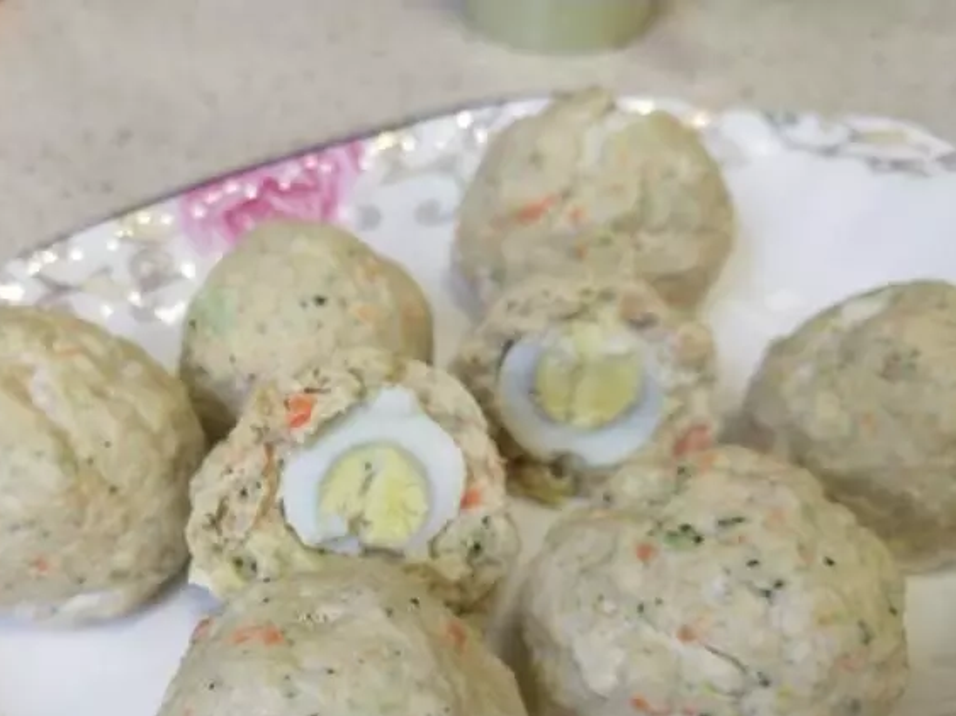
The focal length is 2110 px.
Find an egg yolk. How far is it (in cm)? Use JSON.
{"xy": [377, 494], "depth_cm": 28.4}
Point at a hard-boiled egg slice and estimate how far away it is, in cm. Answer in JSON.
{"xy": [376, 479], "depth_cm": 28.5}
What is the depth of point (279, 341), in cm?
29.9
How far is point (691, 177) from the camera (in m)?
0.325
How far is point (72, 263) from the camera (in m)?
0.336
